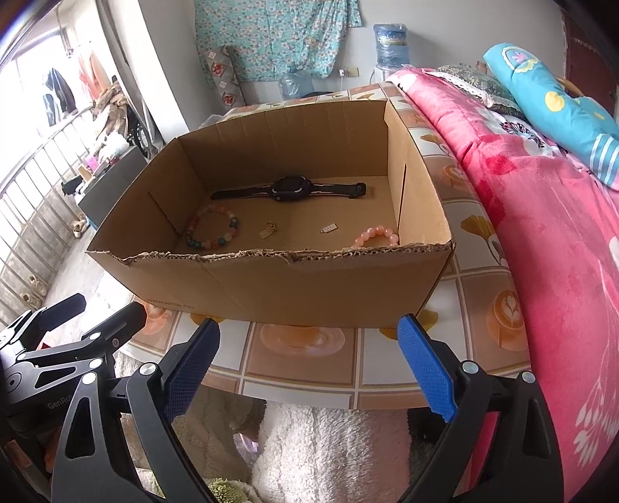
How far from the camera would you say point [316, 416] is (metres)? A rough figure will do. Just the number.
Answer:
0.18
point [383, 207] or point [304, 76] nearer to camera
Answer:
point [383, 207]
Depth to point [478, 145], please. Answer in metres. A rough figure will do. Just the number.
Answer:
0.27
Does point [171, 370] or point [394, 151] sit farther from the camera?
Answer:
point [394, 151]
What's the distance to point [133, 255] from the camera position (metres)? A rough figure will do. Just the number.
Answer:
0.23
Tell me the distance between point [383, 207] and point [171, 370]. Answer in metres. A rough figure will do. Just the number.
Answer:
0.27
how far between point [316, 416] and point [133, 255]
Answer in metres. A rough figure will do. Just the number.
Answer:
0.26
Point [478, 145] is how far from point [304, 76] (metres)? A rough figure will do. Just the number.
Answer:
1.78
